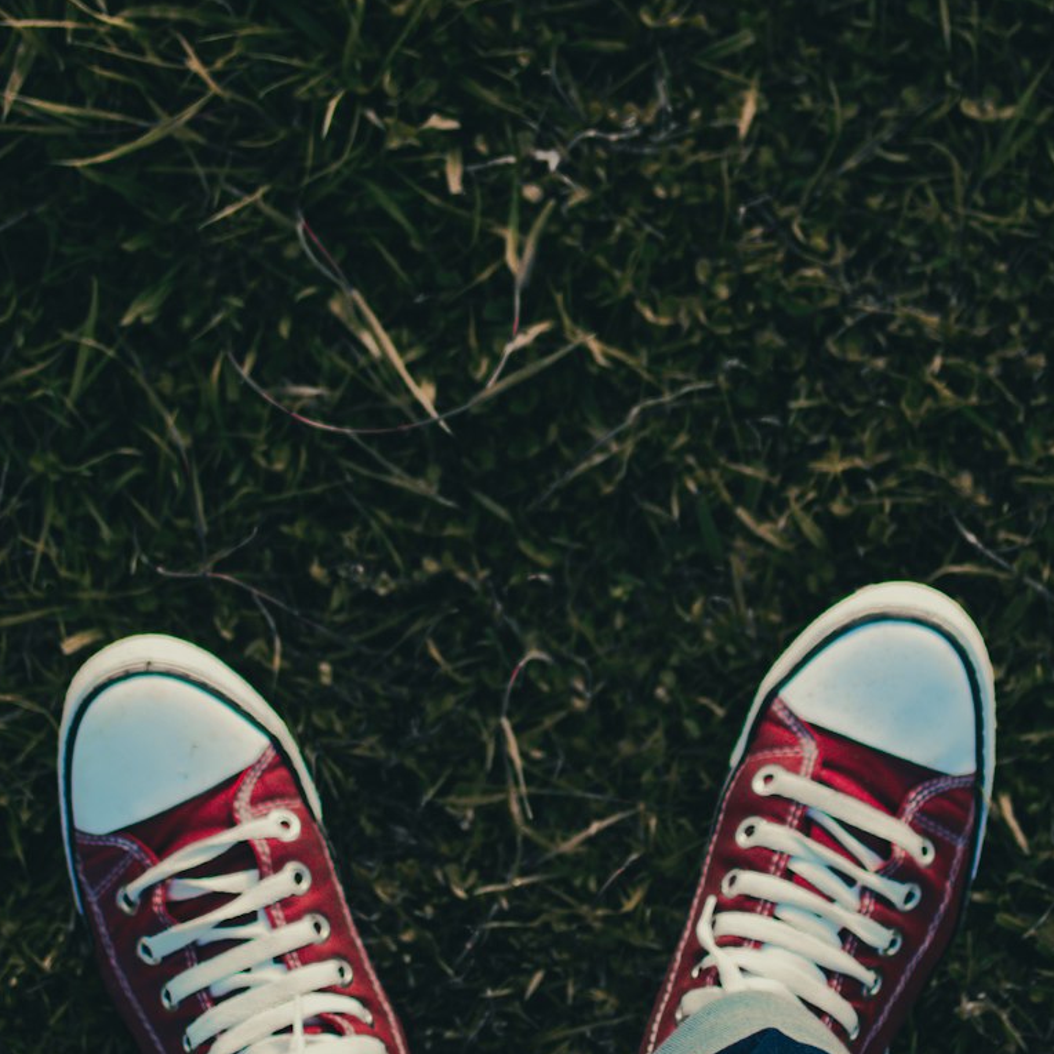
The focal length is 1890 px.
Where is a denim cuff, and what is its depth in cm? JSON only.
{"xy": [691, 1053], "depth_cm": 64.3}
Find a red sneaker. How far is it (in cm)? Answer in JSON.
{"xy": [217, 890], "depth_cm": 74.2}
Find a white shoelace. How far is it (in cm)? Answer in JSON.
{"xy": [258, 973], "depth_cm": 73.9}
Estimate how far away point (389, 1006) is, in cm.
72.7
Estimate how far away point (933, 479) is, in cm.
72.7
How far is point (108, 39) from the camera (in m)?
0.71
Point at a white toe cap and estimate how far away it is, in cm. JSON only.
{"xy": [893, 693], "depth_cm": 73.4}
